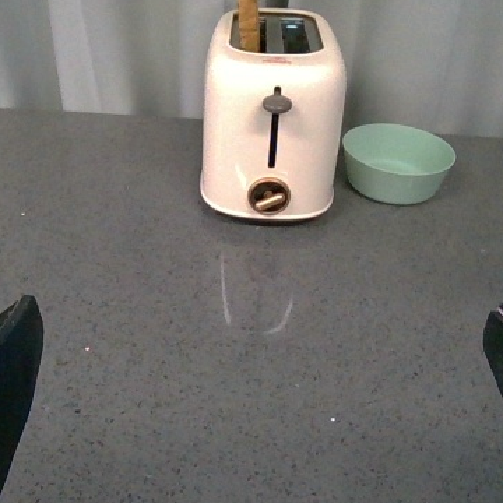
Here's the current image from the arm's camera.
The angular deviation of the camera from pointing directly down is 54 deg.
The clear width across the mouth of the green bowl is 11.4 cm.
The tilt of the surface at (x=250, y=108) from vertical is 4 deg.
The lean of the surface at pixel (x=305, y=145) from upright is 0 deg.
